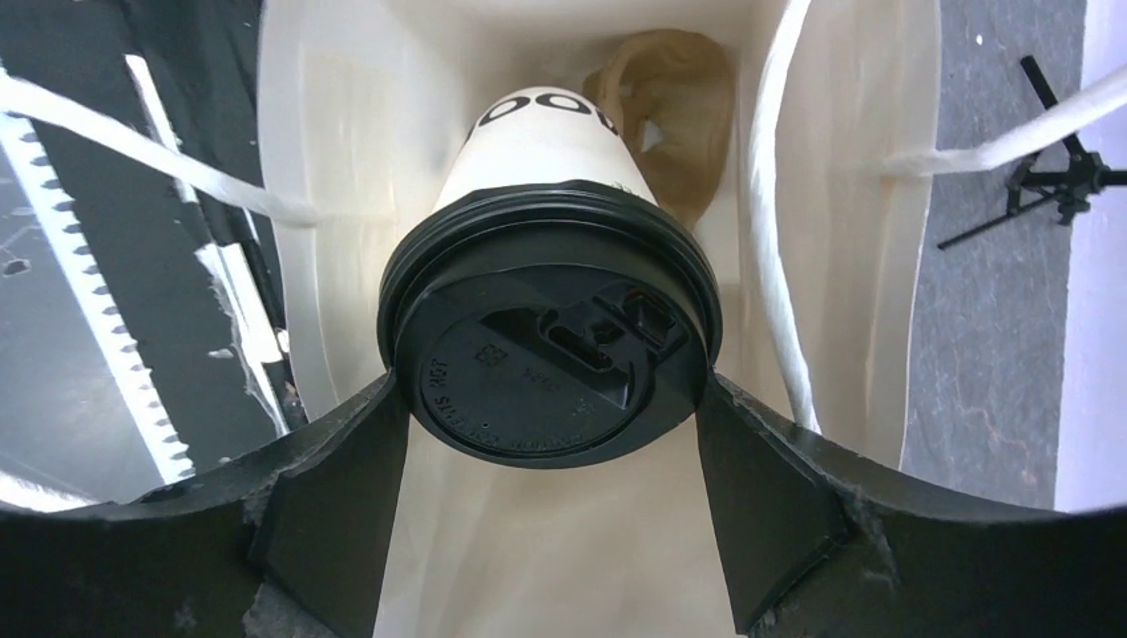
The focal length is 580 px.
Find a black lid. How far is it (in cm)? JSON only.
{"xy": [549, 299], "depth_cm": 12.4}
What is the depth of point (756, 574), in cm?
10.4
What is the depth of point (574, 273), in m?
0.121
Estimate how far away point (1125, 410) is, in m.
0.635
